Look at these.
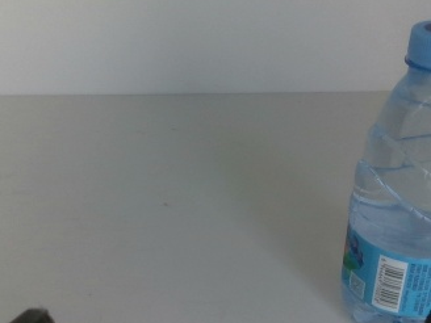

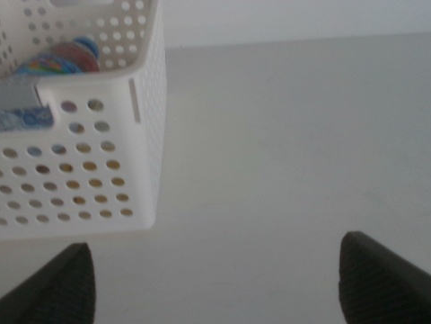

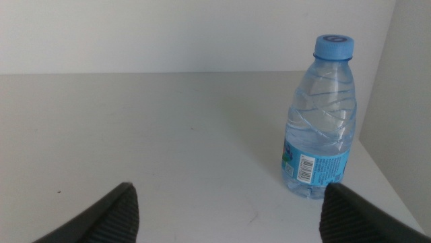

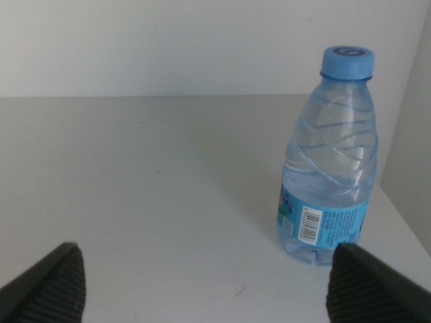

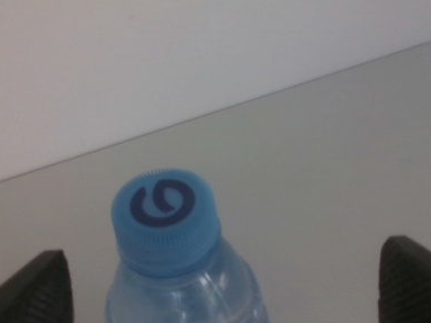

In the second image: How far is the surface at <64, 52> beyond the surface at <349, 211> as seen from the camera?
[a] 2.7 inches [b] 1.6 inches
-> a
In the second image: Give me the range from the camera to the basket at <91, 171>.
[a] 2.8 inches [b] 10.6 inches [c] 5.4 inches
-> b
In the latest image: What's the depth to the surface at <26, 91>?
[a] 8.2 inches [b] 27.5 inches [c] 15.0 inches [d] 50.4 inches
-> c
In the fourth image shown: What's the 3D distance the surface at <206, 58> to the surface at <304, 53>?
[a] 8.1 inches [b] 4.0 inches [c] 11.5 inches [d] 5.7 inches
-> d
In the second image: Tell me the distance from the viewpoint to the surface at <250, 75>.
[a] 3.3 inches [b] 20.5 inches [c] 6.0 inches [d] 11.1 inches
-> b
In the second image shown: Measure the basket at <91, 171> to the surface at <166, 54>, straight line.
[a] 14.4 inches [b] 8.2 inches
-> a
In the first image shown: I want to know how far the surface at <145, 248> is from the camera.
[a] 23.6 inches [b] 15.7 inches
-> b
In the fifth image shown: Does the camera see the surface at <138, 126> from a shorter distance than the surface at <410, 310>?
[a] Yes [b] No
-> b
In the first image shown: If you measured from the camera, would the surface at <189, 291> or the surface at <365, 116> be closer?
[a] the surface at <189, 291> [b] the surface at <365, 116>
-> a
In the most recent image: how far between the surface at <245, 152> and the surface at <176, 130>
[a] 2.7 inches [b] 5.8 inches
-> a
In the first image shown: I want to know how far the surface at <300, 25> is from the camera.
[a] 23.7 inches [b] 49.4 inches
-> a
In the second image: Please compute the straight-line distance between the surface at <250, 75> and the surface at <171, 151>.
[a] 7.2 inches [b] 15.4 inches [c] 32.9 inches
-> a
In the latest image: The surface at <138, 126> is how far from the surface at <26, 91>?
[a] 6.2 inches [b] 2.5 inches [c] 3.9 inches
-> c
